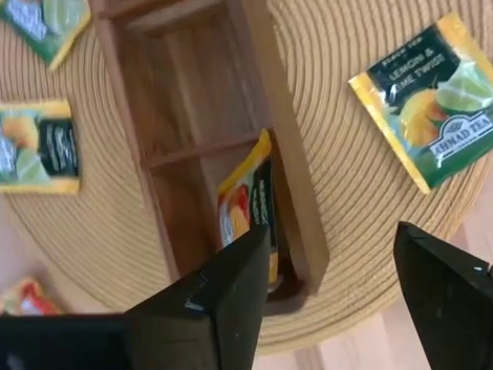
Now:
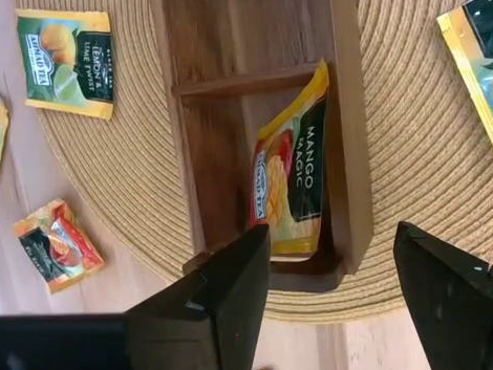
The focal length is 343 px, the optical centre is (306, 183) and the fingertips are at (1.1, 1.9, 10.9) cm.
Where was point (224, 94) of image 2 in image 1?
[185, 160]
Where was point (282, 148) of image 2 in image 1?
[241, 199]
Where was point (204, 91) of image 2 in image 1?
[169, 162]
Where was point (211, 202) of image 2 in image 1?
[184, 253]
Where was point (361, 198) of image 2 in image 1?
[313, 230]
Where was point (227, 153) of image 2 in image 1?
[193, 211]
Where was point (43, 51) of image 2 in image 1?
[5, 141]
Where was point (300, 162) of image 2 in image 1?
[256, 210]
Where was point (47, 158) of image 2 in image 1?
[12, 241]
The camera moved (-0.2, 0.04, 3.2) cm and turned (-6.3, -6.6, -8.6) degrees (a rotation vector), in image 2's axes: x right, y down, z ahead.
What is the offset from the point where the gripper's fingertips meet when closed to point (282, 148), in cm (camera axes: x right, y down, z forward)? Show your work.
In image 1: (241, 199)
Lens distortion: small
Without the rotation = (241, 199) rotated by (6.3, 6.6, 8.6) degrees = (282, 155)
Shift in y = 155 - 148 = 7 px, too small to triangulate
Depth by eye ~ 13.0 cm
Right of the camera = (x - centre x) * depth / focal length = (282 - 306) * 13.0 / 343 = -0.9 cm
Down from the camera = (y - centre y) * depth / focal length = (148 - 183) * 13.0 / 343 = -1.3 cm
From the fingertips = (right, down, depth) - fingertips = (-0.9, -1.3, 13.0) - (1.1, 1.9, 10.9) = (-2.0, -3.2, 2.1) cm
Would the fingertips close on that exact spot? no
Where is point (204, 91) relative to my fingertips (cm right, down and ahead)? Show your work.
In image 1: (169, 162)
Lens distortion: small
Without the rotation = (169, 162) rotated by (6.3, 6.6, 8.6) degrees = (218, 108)
Shift in y = 108 - 91 = 17 px
Pixels from centre = 108 - 183 = -75 px
Depth = (focal length * move down - pixels from centre * move ahead) / shift = (343 * 0.04 - (-75) * 3.2) / 17 = (13.72 - (-240)) / 17 = 253.72 / 17 = 14.9 cm
Right of the camera = (x - centre x) * depth / focal length = (204 - 306) * 14.9 / 343 = -4.4 cm
Down from the camera = (y - centre y) * depth / focal length = (91 - 183) * 14.9 / 343 = -4.0 cm
From the fingertips = (right, down, depth) - fingertips = (-4.4, -4.0, 14.9) - (1.1, 1.9, 10.9) = (-5.5, -5.9, 4.0) cm
Would the fingertips close on that exact spot? no
